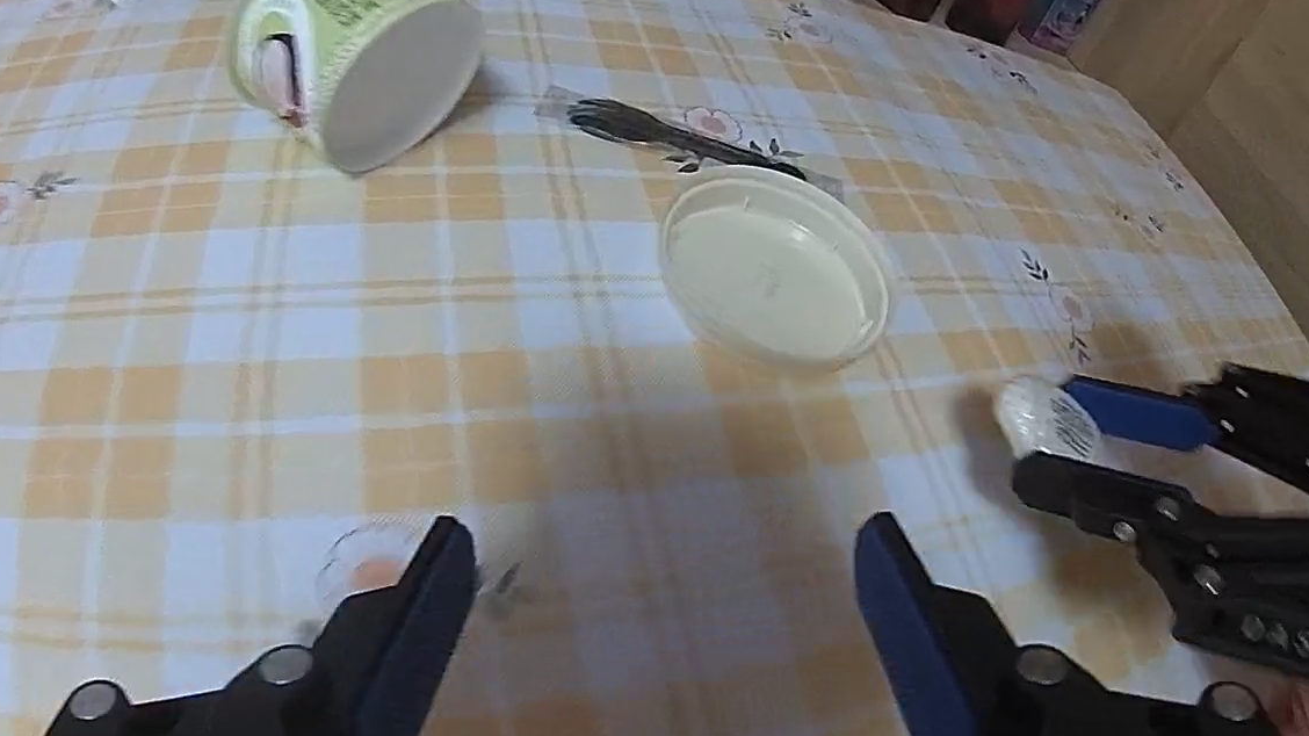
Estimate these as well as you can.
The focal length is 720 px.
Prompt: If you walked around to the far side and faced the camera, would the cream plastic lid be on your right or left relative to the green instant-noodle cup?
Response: Left

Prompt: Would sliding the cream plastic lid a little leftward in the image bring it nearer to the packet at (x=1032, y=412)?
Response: No

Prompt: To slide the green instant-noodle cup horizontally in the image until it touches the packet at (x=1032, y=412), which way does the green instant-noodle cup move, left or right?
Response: Right

